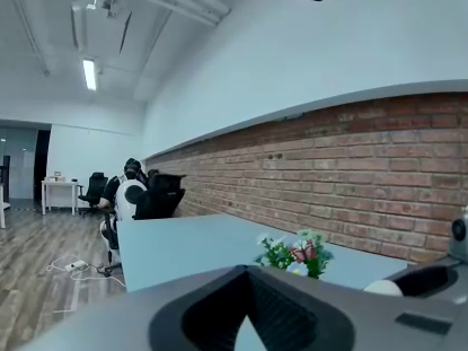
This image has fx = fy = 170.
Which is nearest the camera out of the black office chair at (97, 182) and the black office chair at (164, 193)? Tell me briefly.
The nearer one is the black office chair at (164, 193).
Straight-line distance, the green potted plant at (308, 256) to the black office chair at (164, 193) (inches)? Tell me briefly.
That's roughly 50.4 inches.
